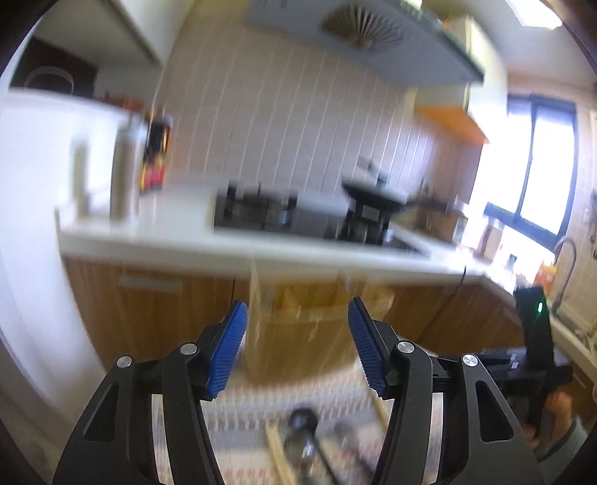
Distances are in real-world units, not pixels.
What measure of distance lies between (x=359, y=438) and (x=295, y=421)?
9.2cm

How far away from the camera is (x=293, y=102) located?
0.825 m

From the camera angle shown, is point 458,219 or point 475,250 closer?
point 458,219

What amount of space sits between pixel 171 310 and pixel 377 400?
41.9 cm

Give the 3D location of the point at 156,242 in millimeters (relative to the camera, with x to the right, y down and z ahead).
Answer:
(-247, -8, 343)

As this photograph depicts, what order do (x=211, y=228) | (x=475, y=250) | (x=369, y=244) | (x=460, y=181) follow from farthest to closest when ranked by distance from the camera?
(x=460, y=181), (x=475, y=250), (x=369, y=244), (x=211, y=228)

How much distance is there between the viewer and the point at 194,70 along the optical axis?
63.7 cm

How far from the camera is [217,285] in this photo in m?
0.419

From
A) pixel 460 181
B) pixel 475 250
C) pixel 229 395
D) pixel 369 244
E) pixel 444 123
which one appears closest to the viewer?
pixel 229 395

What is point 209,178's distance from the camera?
0.856m

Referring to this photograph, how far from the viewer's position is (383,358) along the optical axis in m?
0.072

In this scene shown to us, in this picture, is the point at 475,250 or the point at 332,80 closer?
the point at 332,80

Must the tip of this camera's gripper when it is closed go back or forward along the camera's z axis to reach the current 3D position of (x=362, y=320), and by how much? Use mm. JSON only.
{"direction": "back", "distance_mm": 33}

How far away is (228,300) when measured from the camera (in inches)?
17.40

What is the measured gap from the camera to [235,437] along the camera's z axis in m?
0.192

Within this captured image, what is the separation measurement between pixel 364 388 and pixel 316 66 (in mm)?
1118

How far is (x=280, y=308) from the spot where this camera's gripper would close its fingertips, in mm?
169

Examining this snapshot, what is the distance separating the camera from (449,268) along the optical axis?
66.2 cm

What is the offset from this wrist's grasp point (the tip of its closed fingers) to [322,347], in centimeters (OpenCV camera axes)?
(3.0, 8.9, 13.4)

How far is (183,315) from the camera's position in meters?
0.424

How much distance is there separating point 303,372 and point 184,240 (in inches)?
11.80

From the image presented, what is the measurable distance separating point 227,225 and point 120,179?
0.263m

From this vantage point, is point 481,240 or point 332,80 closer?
point 332,80

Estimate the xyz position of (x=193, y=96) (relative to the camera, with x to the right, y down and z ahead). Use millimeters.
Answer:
(-413, -590, 689)

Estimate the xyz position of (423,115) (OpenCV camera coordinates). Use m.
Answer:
(0.719, -0.755, 1.017)

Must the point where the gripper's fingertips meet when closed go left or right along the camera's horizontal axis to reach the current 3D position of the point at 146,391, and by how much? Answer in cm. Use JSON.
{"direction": "left", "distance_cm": 5.5}

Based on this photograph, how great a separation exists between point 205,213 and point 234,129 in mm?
458
